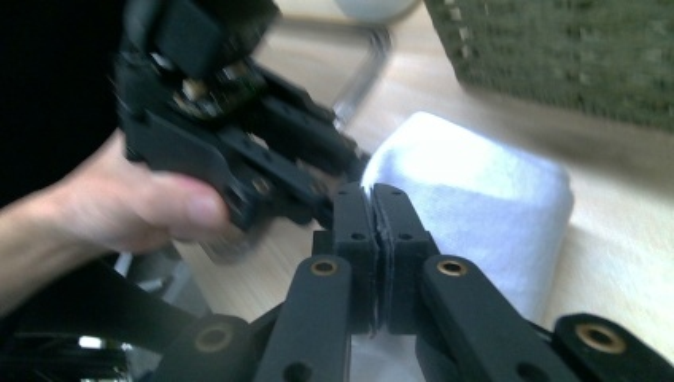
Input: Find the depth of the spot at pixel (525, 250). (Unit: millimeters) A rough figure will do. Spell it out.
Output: ninety-seven millimetres
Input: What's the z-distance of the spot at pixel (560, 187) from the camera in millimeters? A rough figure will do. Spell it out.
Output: ninety-nine millimetres
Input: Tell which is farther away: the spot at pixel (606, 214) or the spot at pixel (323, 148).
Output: the spot at pixel (323, 148)
